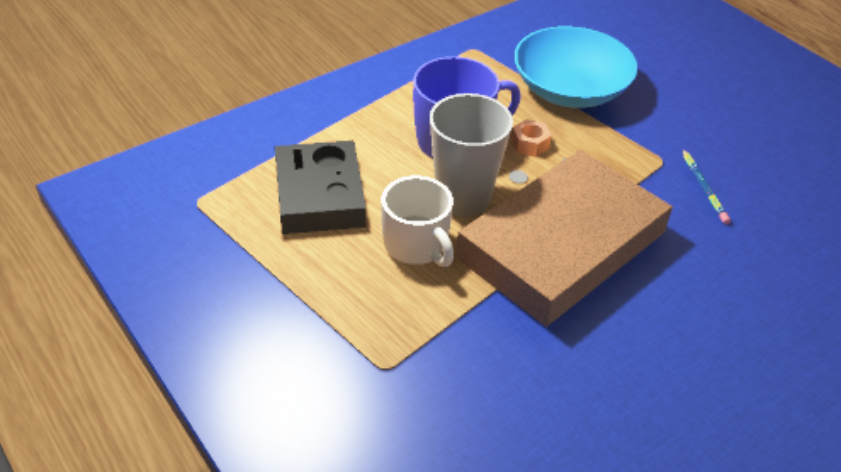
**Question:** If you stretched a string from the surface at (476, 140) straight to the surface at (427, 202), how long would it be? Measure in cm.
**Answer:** 9.0

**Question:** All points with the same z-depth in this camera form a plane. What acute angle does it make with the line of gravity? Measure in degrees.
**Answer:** 45

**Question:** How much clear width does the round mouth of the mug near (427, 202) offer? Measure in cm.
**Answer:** 6.2

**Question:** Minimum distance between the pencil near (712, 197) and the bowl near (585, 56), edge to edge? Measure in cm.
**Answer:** 9.6

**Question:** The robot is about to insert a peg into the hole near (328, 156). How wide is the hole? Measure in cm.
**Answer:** 3.6

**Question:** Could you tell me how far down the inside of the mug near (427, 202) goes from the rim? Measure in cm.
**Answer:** 5.1

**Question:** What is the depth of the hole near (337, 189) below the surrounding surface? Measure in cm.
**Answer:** 0.4

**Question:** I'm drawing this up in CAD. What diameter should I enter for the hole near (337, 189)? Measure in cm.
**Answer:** 2.2

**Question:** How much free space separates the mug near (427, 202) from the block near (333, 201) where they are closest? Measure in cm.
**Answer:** 2.0

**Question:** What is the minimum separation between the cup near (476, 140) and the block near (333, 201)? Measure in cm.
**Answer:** 7.6

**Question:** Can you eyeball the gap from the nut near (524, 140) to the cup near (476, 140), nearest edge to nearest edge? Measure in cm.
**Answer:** 6.9

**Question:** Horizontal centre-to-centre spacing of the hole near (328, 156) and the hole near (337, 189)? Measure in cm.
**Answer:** 5.4

